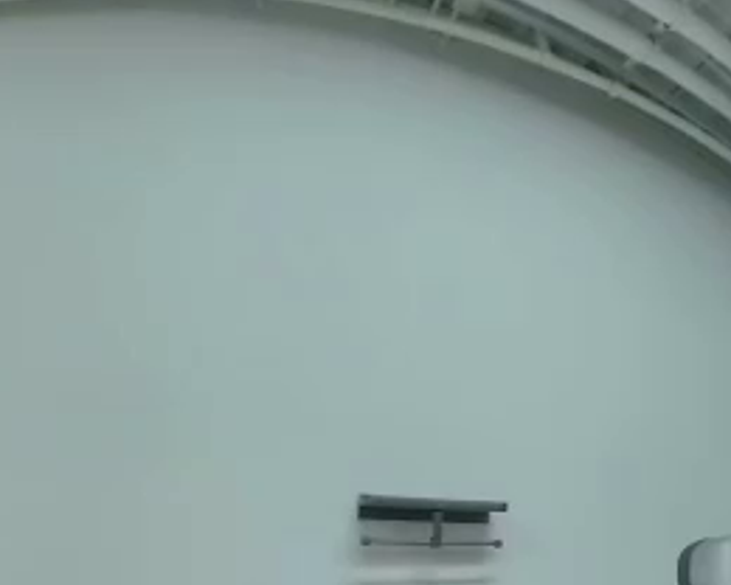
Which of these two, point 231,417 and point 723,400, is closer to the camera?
point 231,417

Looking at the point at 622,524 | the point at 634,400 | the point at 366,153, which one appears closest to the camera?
the point at 622,524

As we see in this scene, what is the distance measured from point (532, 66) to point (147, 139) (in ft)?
4.412

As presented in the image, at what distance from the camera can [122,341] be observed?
34.60 inches

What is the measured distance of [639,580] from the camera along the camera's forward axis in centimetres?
73.0

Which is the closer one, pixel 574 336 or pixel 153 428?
pixel 153 428

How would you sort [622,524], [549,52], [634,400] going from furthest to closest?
1. [549,52]
2. [634,400]
3. [622,524]

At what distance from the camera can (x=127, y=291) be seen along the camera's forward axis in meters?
0.931

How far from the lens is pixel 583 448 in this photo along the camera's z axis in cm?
88.6

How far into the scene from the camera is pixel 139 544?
0.700 metres

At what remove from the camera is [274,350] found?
0.907 meters

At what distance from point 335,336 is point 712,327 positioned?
1254mm

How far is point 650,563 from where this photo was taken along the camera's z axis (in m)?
0.752

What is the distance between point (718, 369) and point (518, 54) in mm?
1287

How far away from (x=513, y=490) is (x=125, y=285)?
95.2cm

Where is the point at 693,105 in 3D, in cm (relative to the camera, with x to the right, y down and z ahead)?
(134.2, -93.5, 154.0)

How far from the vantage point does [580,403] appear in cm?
94.2

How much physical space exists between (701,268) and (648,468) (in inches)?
33.86

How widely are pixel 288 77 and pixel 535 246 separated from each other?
86.6cm

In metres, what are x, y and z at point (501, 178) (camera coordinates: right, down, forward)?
(0.383, -0.350, 1.247)

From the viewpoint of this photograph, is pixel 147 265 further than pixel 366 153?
No

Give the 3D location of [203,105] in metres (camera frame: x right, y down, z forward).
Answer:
(-0.445, -0.509, 1.202)

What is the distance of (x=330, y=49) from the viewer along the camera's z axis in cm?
139.2
